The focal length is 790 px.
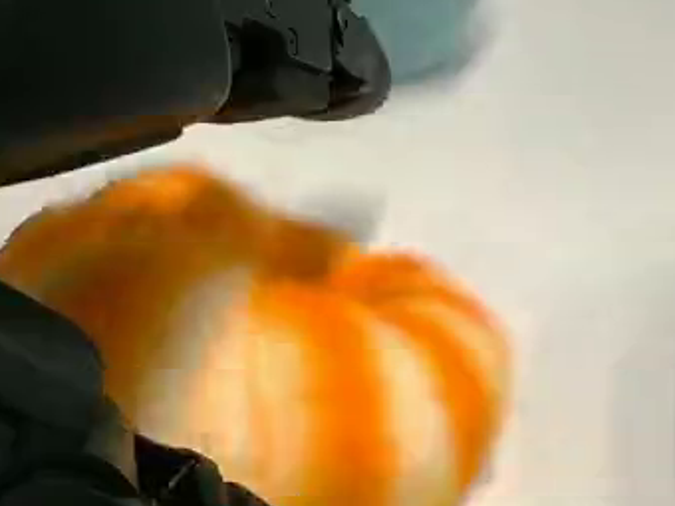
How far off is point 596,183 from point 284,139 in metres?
0.101

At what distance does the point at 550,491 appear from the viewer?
17.3 cm

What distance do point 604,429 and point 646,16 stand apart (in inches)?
9.14

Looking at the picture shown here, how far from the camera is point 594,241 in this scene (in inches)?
9.46

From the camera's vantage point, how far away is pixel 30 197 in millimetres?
231

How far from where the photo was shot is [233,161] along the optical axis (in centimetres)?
25.4

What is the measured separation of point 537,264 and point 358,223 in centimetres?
5.2

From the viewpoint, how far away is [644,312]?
0.719ft

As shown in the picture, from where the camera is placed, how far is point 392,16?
27.5 cm

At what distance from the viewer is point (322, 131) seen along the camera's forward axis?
0.270 metres

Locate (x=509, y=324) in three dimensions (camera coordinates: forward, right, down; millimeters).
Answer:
(211, 44, 19)

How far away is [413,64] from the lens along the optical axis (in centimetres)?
29.7

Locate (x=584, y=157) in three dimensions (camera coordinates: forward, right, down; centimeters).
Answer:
(27.3, 8.1, -3.1)

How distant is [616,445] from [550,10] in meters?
0.229

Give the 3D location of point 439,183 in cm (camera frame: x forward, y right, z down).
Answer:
(25.4, 3.1, -2.2)

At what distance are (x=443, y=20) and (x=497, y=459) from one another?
0.560 ft

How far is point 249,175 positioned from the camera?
249mm

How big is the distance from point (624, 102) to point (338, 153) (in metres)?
0.113
